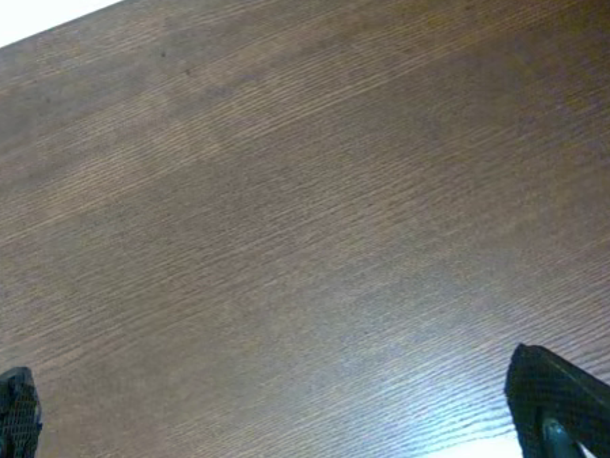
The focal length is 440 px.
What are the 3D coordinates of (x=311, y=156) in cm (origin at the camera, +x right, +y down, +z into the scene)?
(0.4, -5.5, 34.1)

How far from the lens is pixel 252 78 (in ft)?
1.128

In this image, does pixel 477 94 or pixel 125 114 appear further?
pixel 477 94

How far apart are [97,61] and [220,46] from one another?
0.098 m

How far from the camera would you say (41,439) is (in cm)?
28.2

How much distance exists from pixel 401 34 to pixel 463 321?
23.0cm

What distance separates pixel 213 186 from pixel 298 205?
65 mm

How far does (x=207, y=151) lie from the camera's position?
0.330 m

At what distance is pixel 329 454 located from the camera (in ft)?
1.016

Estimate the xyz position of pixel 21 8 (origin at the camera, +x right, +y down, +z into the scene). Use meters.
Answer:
(-0.209, -0.163, 0.300)

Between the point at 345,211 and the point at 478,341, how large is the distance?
13.5 cm

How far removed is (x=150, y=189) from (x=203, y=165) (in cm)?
4.4

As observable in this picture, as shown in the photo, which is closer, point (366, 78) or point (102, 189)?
point (102, 189)

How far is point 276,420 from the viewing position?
0.308m

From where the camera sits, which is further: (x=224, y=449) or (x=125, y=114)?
(x=125, y=114)

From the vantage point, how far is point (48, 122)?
31.6cm

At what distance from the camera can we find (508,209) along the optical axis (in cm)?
35.6

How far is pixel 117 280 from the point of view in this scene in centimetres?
30.6

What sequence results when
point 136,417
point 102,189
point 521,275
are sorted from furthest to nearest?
point 521,275 → point 102,189 → point 136,417

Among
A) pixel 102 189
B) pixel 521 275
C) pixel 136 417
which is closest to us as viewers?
pixel 136 417

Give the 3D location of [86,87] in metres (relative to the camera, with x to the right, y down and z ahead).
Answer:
(-0.170, -0.110, 0.324)

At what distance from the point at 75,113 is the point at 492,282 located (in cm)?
34.0

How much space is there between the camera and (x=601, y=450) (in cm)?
7.4
